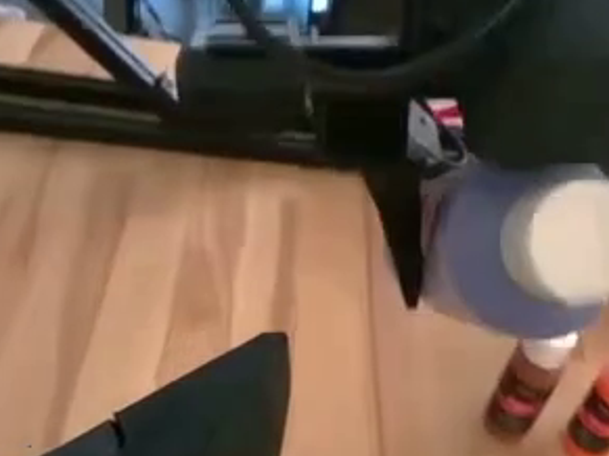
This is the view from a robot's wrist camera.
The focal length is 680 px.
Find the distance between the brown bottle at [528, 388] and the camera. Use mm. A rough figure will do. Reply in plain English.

From the lens, the brown bottle at [528, 388] is about 390mm away.

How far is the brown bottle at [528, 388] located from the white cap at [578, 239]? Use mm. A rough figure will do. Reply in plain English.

Straight-line distance, the brown bottle at [528, 388] to the white cap at [578, 239]: 276mm.

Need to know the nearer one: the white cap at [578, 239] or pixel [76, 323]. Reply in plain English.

Comparing how far the white cap at [578, 239] and pixel [76, 323] are from the camera, the nearer is the white cap at [578, 239].

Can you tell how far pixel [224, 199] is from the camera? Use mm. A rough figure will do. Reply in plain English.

Seen from the camera, pixel [224, 199] lies at a depth of 582mm.

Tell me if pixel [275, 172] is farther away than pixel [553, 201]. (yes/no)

Yes

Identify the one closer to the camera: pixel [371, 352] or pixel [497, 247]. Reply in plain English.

Between pixel [371, 352] and pixel [497, 247], the one closer to the camera is pixel [497, 247].

